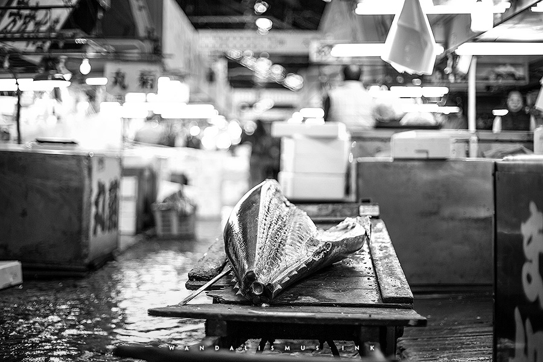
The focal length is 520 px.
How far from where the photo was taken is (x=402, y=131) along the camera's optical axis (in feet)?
24.2

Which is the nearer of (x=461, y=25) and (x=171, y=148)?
(x=461, y=25)

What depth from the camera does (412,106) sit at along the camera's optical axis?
476 inches

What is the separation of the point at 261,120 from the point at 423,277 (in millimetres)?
7862

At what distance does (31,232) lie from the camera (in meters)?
6.41

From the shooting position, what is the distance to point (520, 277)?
2604 millimetres

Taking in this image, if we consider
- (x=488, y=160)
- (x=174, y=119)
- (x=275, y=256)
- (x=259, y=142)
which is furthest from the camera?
(x=174, y=119)

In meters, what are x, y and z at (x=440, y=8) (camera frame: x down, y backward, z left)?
(-1.83, -5.53, -1.79)

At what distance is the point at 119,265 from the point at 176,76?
4433mm

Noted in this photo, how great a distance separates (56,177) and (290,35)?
11.1 meters

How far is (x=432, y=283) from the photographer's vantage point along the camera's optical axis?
5.85 meters

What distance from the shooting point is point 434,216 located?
5887 millimetres

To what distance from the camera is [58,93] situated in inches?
332

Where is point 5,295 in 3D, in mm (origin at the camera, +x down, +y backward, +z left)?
(1206, -5500, 2802)

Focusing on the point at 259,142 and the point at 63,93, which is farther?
the point at 259,142

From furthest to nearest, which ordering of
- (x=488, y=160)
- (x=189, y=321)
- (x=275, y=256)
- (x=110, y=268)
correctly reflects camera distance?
(x=110, y=268), (x=488, y=160), (x=189, y=321), (x=275, y=256)

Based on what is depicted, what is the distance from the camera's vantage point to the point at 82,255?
6492 mm

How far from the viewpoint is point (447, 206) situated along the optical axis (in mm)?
5891

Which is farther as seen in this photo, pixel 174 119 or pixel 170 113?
pixel 174 119

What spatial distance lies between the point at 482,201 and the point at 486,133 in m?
2.01

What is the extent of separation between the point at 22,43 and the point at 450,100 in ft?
28.8

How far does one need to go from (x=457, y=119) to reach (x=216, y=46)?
7228 mm

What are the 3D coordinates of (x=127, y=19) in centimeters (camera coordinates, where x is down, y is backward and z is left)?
(-264, -852, 235)
